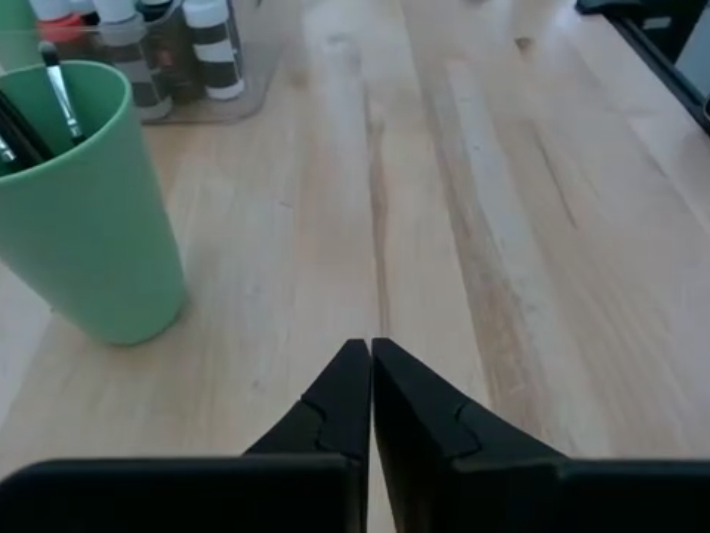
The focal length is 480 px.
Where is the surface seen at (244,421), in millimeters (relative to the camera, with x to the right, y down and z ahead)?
(-53, 74, 225)

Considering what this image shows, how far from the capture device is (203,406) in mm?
230

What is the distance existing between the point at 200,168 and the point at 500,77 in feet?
0.85

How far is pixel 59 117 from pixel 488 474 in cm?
23.7

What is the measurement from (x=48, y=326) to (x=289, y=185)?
0.17 meters

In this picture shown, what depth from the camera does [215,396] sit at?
0.765 ft

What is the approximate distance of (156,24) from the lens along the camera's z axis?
0.34 metres

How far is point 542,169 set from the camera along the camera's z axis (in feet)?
1.09

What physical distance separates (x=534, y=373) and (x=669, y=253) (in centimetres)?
11.7

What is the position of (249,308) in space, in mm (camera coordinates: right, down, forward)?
(-60, 24, 267)

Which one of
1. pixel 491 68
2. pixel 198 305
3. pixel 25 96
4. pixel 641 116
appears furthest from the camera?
pixel 491 68

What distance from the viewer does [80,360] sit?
247 millimetres

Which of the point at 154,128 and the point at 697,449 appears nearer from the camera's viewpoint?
the point at 697,449

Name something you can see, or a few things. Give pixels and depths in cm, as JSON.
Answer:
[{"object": "cup", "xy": [88, 227], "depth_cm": 17.8}]

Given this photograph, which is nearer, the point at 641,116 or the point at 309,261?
the point at 309,261

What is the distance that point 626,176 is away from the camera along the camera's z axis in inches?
12.83

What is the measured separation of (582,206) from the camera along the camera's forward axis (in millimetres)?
310

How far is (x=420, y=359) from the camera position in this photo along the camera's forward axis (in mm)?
244
